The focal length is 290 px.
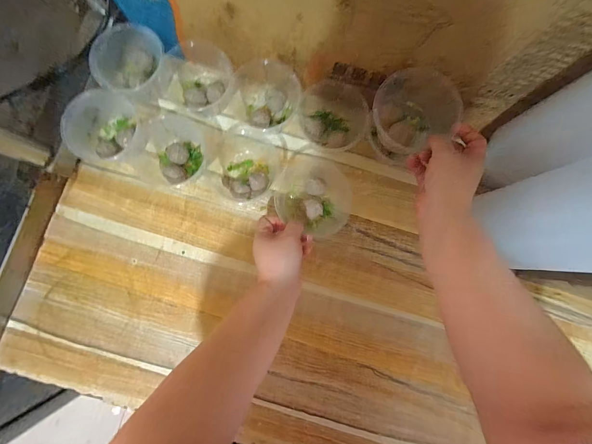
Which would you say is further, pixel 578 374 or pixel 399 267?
pixel 399 267

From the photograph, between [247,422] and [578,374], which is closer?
[578,374]

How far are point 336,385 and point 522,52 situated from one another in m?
0.492

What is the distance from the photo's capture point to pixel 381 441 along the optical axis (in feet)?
1.393

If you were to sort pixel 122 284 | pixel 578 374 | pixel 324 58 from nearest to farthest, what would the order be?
1. pixel 578 374
2. pixel 324 58
3. pixel 122 284

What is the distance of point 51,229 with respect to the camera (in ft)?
1.487

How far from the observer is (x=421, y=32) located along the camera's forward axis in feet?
1.086

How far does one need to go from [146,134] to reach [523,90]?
543mm

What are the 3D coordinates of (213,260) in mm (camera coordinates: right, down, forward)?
(-132, 61, 461)

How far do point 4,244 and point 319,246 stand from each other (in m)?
0.458

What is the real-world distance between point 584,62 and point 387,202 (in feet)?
0.879

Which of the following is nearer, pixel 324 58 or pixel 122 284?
pixel 324 58

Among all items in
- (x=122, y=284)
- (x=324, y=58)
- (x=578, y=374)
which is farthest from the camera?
(x=122, y=284)

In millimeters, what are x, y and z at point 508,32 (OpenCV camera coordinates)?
(227, -202, 308)

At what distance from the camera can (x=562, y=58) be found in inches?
12.40

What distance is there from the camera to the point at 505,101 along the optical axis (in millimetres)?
399

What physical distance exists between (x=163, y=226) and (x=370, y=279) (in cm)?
34.2

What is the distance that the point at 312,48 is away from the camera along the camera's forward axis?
39.7 centimetres

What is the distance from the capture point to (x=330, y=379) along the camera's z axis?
44.1 centimetres

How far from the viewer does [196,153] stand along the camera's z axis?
1.533 ft

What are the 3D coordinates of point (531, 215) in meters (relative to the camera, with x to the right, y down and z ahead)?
(0.294, -0.008, 0.361)

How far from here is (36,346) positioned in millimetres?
431

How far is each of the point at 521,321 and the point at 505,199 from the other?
18.8cm
